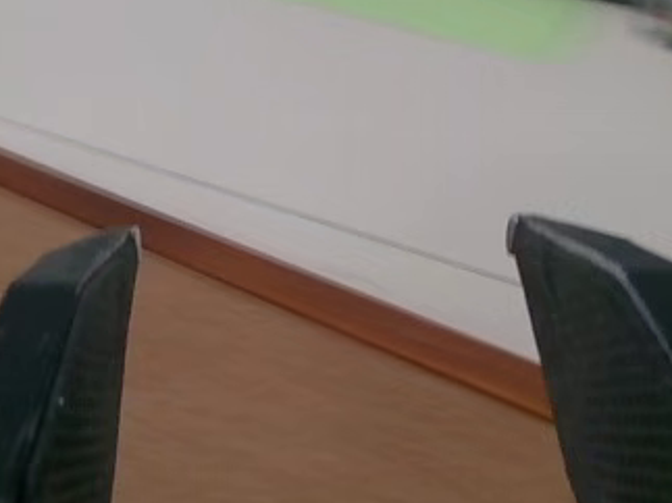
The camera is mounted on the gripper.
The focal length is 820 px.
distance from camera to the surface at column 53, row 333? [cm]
About 7.0 centimeters.
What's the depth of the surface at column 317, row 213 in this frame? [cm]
33.1 centimeters or so.
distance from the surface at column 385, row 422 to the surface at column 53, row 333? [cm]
18.7 centimeters
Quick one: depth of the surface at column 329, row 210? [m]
Roughly 0.333 meters.
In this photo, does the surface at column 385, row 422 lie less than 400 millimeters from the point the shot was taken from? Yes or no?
Yes
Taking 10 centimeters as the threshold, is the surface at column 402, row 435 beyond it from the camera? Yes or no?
Yes
